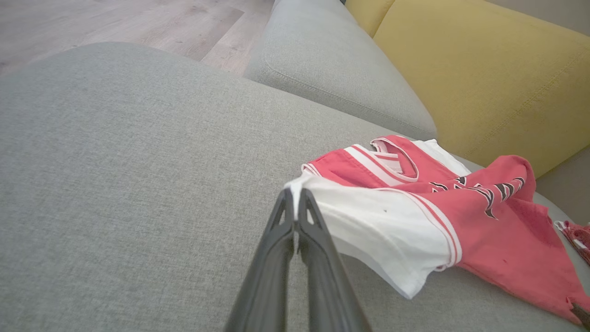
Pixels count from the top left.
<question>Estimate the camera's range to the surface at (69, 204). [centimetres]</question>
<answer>14.3 centimetres</answer>
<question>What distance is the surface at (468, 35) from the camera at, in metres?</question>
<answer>0.685 metres</answer>
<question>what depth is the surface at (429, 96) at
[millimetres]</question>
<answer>771 millimetres</answer>
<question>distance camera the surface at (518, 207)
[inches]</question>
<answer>11.1 inches</answer>
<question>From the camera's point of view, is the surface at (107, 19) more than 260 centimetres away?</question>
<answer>No</answer>
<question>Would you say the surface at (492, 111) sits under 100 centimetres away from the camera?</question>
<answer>Yes</answer>
